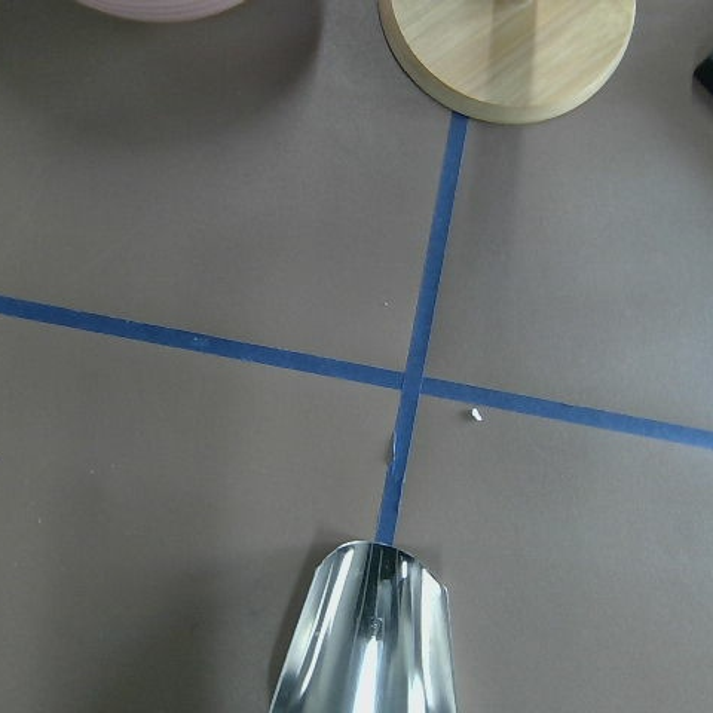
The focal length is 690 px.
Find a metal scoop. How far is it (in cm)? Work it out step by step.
Pixel: (369, 649)
Edge pixels: (296, 626), (449, 626)
Size in the image = 449 - 296 = 153 px
Real size ≈ 8.1 cm
Depth = focal length * real size / size in the image = 690 * 8.1 / 153 = 36.5 cm
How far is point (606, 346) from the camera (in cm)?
39.1
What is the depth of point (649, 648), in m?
0.378
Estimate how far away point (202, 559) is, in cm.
36.9
